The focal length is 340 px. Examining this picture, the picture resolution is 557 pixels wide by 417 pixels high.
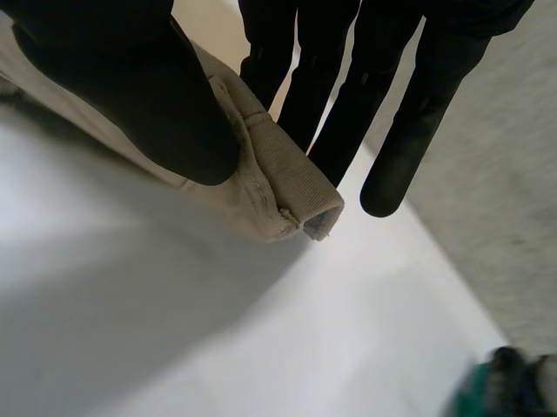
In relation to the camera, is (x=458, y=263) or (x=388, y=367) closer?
(x=388, y=367)

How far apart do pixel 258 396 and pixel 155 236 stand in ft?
0.34

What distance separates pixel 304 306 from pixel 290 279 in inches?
0.86

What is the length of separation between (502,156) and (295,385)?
519mm

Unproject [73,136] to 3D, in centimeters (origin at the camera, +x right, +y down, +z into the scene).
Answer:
(-11.6, -4.0, 19.6)

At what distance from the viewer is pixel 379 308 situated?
12.63 inches

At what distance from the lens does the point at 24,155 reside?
0.17m

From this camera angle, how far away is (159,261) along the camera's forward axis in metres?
0.19

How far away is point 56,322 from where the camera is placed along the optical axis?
136 millimetres

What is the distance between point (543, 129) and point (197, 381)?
59.0 centimetres

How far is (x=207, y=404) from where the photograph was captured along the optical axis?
0.522 feet

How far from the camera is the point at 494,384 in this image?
0.972ft

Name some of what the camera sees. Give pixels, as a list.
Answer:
- ribbed band (291,178)
- pale scrap (318,226)

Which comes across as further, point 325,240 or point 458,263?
point 458,263

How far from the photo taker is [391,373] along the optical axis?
0.27 m

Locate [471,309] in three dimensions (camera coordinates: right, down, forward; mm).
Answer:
(304, 162, 528)

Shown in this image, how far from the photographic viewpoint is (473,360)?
0.41 m

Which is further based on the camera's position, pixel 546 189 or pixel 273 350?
pixel 546 189
